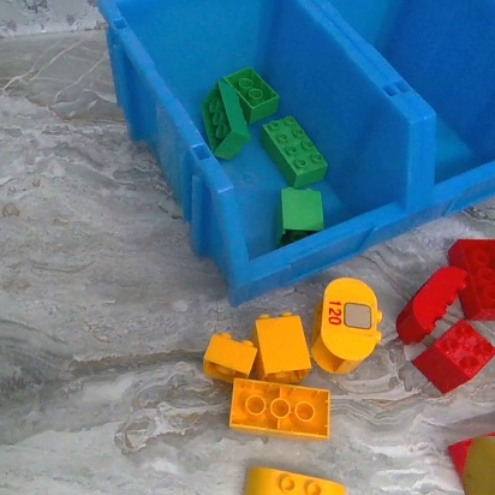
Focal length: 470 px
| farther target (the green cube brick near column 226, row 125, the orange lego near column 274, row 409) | the green cube brick |
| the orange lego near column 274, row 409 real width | 3 cm |
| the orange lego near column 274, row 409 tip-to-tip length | 6 cm |
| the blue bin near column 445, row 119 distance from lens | 46 cm |
